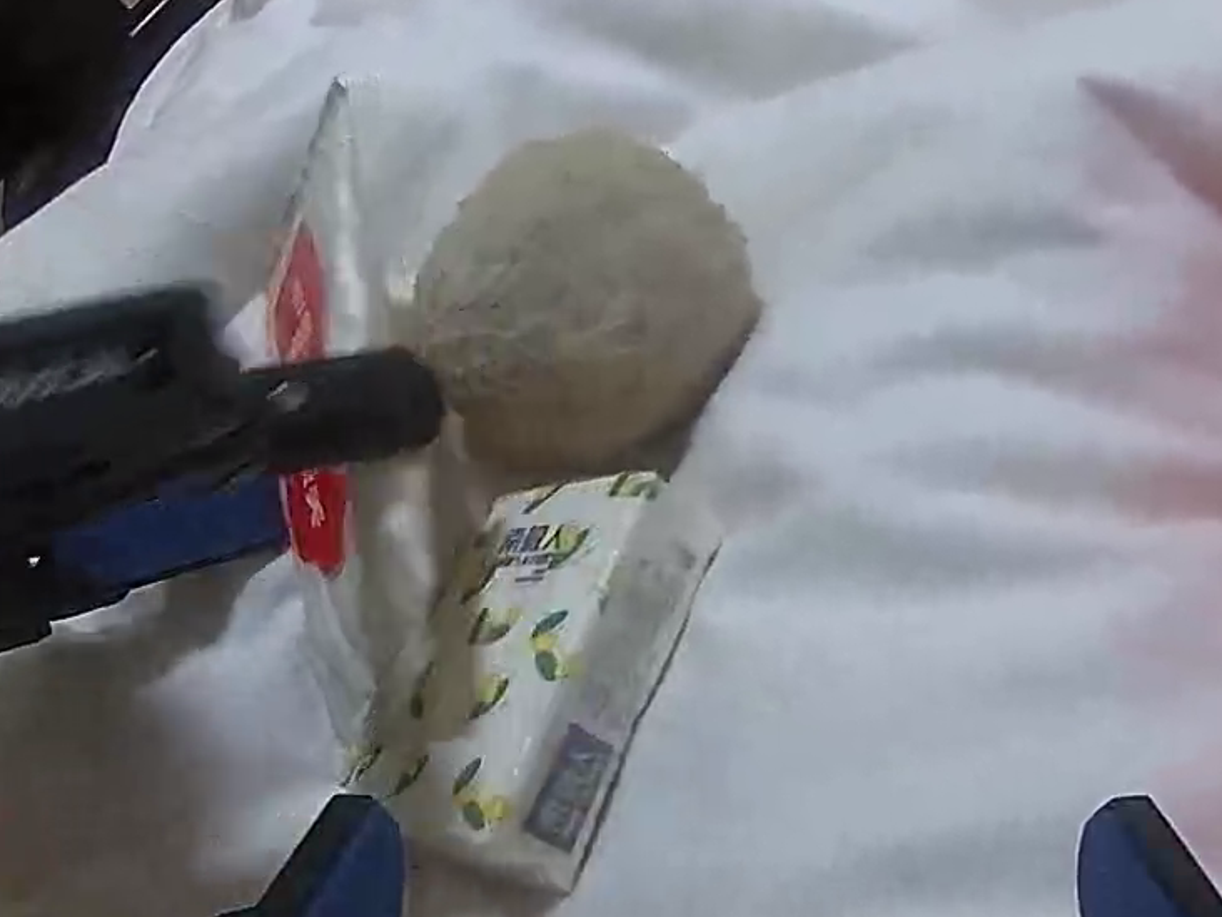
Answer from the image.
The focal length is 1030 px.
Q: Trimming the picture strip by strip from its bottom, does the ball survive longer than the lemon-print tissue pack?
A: yes
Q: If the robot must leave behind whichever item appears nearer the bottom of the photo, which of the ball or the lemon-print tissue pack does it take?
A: the ball
